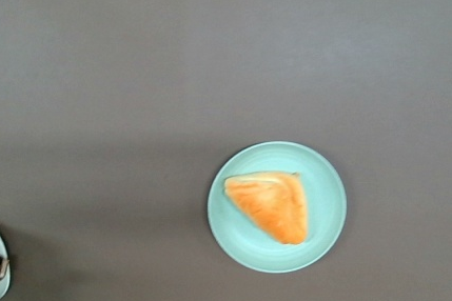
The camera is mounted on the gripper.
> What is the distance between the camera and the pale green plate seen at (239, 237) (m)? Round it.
0.61
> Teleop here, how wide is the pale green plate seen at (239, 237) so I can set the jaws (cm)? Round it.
20
